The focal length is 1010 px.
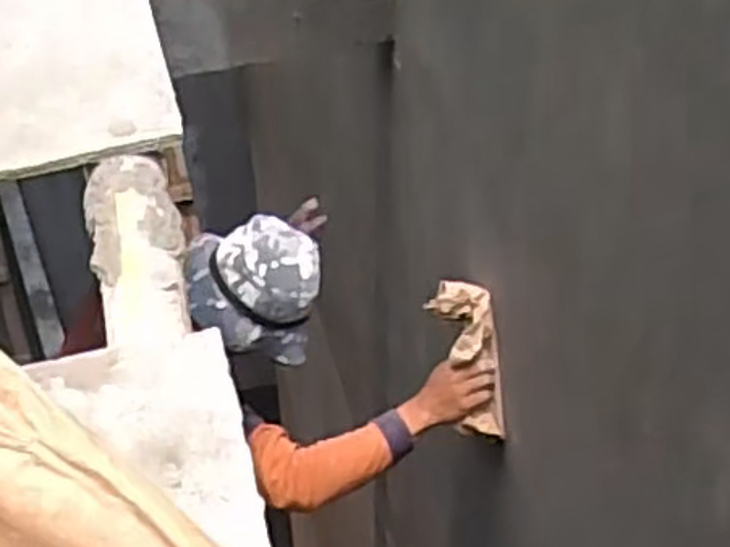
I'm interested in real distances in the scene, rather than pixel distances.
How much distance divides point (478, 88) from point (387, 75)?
0.53 meters

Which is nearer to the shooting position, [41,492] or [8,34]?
[41,492]

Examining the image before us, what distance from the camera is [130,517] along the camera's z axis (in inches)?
11.32

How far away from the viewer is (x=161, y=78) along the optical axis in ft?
3.50

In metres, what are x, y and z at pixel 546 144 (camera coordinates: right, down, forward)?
(0.222, -0.158, 1.266)

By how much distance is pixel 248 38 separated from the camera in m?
1.78

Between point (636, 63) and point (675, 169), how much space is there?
0.11 m

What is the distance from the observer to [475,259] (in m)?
1.63

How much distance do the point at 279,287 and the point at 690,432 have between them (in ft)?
2.42

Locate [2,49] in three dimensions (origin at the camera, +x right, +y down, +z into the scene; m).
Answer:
(-0.420, -0.260, 1.144)

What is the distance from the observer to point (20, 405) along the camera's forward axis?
0.29 m

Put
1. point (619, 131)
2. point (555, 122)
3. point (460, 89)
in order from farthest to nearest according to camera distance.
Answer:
1. point (460, 89)
2. point (555, 122)
3. point (619, 131)

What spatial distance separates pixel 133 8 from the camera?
3.879 ft

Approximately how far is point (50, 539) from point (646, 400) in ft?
3.06

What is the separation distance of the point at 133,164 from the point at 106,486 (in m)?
0.75

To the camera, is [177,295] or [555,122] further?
[555,122]

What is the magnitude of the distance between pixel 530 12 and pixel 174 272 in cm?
58.1

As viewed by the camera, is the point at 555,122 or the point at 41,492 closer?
the point at 41,492

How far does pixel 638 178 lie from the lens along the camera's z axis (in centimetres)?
107.0

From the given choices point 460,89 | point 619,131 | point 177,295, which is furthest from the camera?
point 460,89

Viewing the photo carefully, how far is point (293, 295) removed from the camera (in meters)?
1.60

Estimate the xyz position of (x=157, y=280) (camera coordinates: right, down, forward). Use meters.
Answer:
(-0.188, 0.007, 0.901)

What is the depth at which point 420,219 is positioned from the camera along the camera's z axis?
6.384ft
